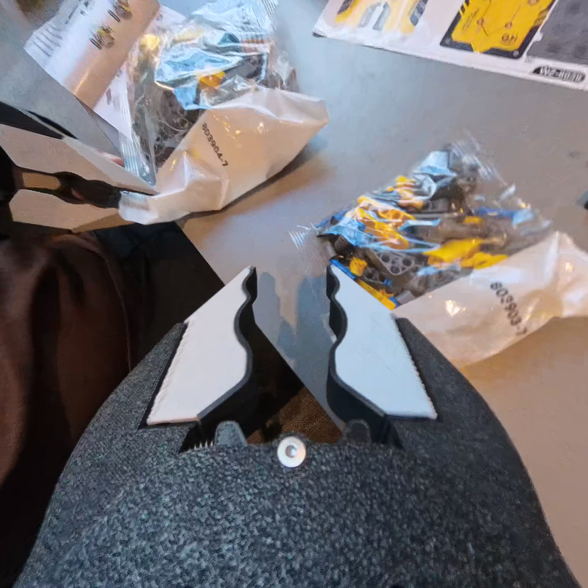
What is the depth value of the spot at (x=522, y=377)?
It's 13.5 cm away.
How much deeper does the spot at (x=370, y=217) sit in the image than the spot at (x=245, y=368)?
Estimated 8.1 cm.
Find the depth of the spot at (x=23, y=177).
It's about 18.7 cm away.
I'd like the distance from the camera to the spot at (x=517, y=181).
Estimated at 14.7 cm.
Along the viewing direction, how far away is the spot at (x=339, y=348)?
8.2 cm, roughly.
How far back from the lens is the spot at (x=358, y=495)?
Roughly 4.5 cm from the viewpoint.
